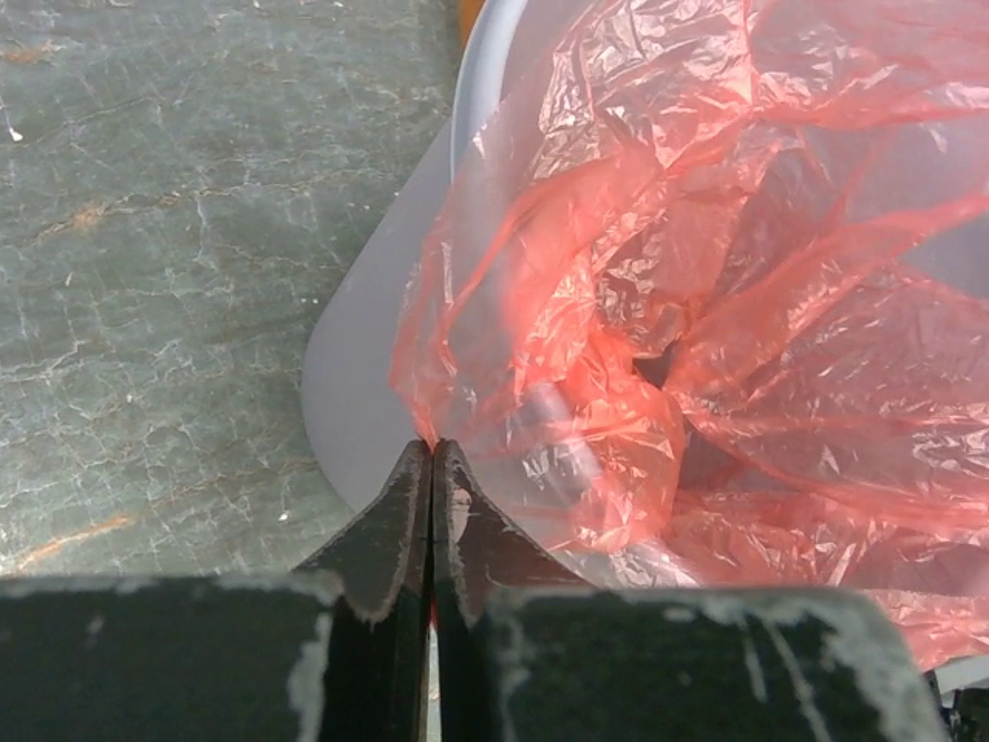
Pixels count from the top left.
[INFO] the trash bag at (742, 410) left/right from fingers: right 11 centimeters
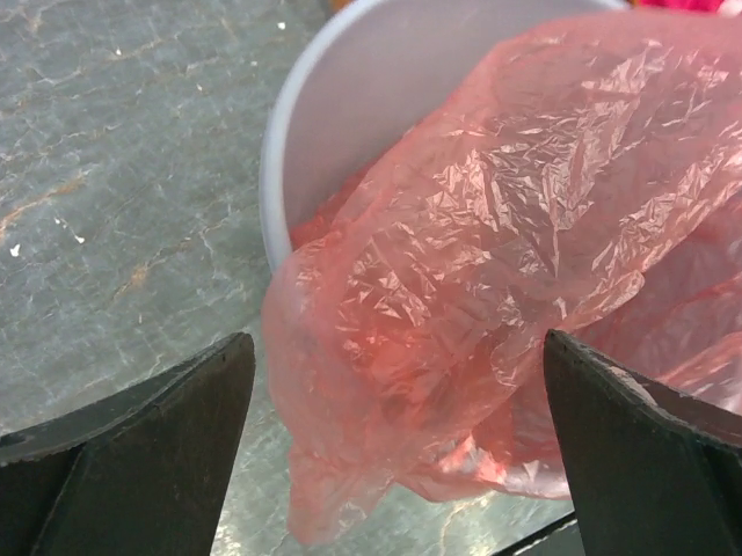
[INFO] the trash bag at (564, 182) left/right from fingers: right 5 centimeters
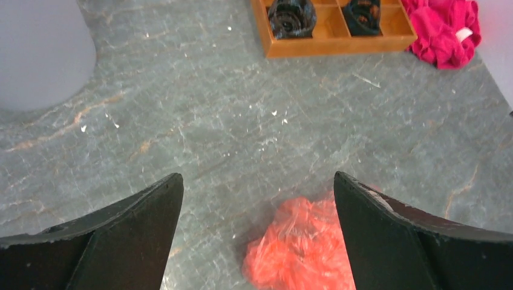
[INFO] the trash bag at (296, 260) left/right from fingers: right 5 centimeters
